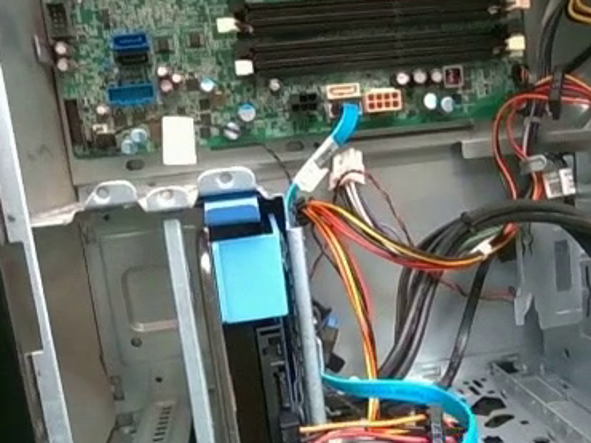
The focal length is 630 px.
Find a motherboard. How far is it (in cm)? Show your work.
Pixel: (227, 0)
Endpoints: (45, 14), (521, 14)
Size in pixels = 521 - 45 = 476 px
True size ≈ 24.1 cm
Depth = focal length * true size / size in pixels = 630 * 24.1 / 476 = 31.9 cm
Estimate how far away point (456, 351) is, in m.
0.36
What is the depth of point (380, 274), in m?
0.36
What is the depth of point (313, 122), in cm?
33.3
